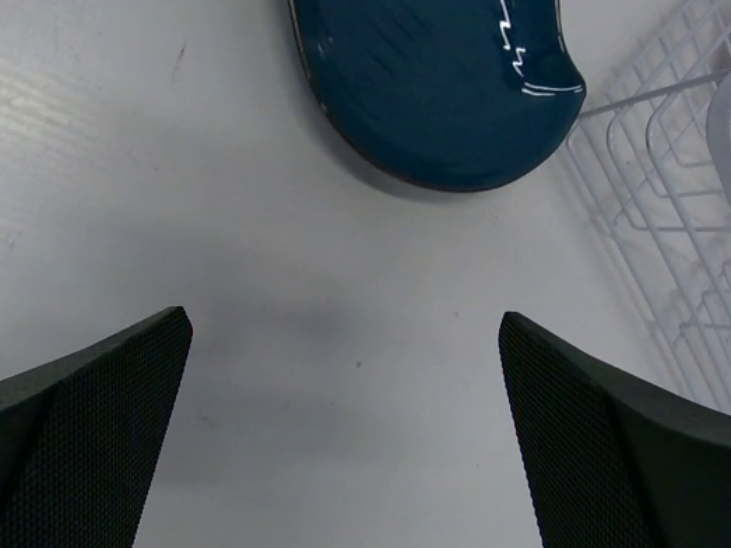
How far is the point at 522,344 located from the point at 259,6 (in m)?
0.182

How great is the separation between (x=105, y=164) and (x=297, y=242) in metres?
0.086

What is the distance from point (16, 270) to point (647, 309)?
375 mm

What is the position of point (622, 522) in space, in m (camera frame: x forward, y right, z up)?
(0.080, 0.037, -0.036)

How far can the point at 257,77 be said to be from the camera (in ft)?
0.759

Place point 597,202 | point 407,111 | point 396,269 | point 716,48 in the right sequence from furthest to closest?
point 716,48
point 597,202
point 396,269
point 407,111

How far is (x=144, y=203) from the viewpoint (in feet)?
0.711

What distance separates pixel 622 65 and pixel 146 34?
28.3 centimetres

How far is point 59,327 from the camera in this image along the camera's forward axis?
208mm

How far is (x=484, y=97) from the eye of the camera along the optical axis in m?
0.269

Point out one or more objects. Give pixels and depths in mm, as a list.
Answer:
- dark blue leaf-shaped dish (433, 41): 255 mm

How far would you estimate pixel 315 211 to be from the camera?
0.828ft

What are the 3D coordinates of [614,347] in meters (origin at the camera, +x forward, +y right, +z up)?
(0.370, 0.168, -0.049)

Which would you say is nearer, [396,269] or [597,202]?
[396,269]

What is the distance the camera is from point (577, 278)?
34.3 cm

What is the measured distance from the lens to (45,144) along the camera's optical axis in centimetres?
19.7

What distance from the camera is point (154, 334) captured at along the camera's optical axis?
0.127 meters

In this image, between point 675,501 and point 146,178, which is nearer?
point 675,501
